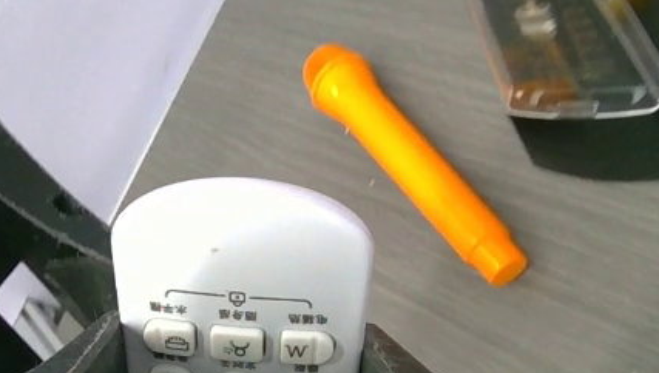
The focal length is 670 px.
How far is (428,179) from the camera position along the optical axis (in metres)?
0.436

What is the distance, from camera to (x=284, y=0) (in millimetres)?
643

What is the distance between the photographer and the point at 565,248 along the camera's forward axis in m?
0.400

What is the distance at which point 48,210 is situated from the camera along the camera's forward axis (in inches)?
7.49

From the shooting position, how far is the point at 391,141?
0.461 meters

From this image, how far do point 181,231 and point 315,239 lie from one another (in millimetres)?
23

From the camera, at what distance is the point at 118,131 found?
736 millimetres

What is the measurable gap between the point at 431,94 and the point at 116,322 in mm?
404

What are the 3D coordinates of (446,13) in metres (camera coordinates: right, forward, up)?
(0.084, 0.519, 0.126)

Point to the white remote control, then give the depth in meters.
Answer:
(241, 273), 0.116 meters

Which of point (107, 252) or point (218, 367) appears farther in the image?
point (107, 252)

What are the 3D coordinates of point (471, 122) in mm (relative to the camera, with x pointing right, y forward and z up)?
(94, 471, 42)

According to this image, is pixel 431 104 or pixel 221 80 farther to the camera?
pixel 221 80

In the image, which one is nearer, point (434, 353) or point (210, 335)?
point (210, 335)

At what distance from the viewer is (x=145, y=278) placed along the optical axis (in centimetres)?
11.6

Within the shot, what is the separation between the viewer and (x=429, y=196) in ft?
1.414

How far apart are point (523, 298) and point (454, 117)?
140 millimetres

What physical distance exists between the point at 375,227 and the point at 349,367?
0.364 m
